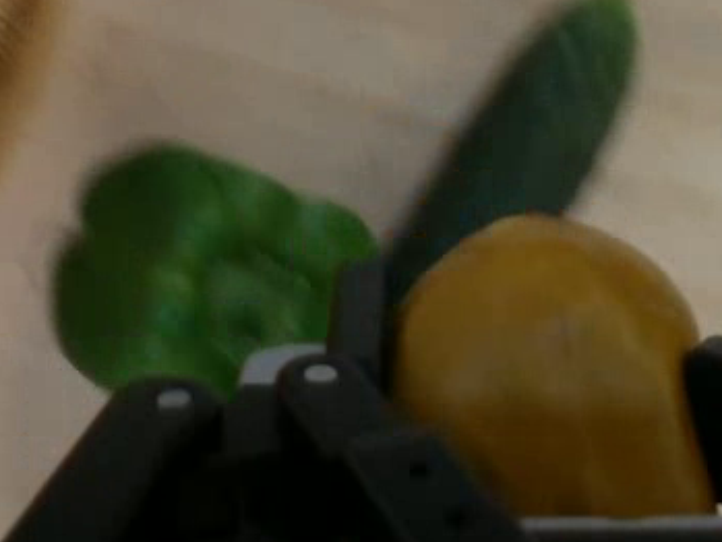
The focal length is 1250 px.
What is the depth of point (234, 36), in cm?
40.5
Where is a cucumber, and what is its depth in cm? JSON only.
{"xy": [526, 152], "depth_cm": 34.1}
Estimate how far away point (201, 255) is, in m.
0.306
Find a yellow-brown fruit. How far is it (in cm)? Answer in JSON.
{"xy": [545, 342], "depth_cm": 15.1}
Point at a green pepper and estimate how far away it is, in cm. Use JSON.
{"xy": [199, 265], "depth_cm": 30.5}
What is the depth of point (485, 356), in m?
0.152
